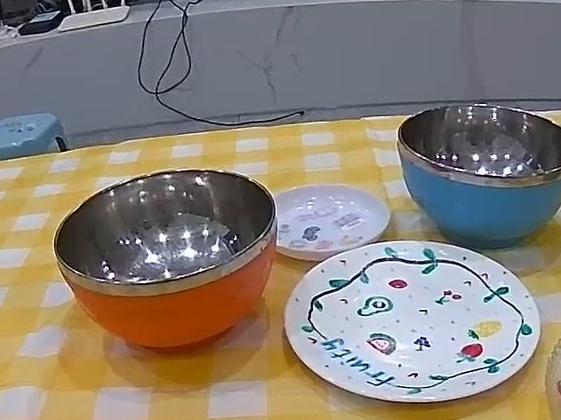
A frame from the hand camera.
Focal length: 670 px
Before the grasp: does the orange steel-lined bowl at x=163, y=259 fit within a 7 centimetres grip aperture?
no
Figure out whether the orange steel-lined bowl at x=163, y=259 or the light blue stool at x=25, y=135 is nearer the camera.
Of the orange steel-lined bowl at x=163, y=259 and the light blue stool at x=25, y=135, the one nearer the lens is the orange steel-lined bowl.
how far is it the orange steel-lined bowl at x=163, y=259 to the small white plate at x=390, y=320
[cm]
The small white plate at x=390, y=320 lies at a distance from the orange steel-lined bowl at x=163, y=259 of about 13.4 centimetres.
